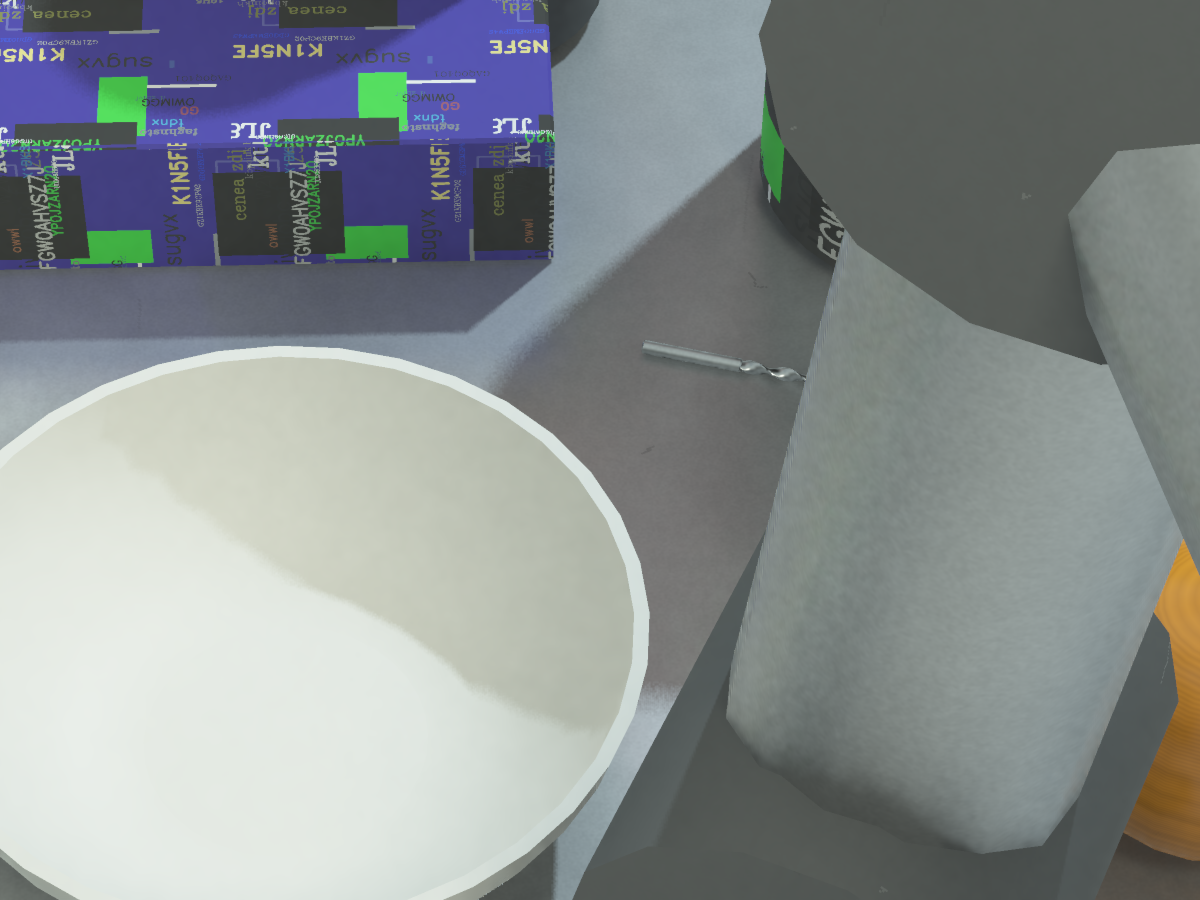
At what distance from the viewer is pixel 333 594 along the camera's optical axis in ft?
2.643

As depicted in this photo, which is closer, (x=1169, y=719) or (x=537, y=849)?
(x=1169, y=719)

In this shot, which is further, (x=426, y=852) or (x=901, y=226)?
(x=426, y=852)

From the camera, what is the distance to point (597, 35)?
3.024 ft

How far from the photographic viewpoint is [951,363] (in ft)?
1.733

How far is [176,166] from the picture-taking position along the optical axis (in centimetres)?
84.6

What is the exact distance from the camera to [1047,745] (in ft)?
1.967

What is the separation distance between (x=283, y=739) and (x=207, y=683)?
0.021 meters

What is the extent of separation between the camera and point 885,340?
53.7 centimetres

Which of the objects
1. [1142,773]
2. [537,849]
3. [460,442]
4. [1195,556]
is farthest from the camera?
[460,442]

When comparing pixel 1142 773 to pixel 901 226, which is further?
pixel 1142 773

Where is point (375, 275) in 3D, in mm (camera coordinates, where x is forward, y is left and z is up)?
(870, 50, 39)

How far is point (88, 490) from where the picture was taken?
0.795 m

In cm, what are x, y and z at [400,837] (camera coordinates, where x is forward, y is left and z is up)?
(76.7, 3.9, -7.7)

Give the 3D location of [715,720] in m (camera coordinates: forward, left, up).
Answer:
(0.636, -0.019, -0.044)

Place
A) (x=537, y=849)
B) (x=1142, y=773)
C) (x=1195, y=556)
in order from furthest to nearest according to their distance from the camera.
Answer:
(x=537, y=849)
(x=1142, y=773)
(x=1195, y=556)

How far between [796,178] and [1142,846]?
17.5 centimetres

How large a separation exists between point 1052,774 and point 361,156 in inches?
11.42

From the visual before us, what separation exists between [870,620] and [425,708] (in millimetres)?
226

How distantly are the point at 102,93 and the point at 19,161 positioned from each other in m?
0.025

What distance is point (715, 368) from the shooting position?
0.854 meters

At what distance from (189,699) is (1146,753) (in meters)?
0.215

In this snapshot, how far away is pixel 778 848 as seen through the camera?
61.0cm
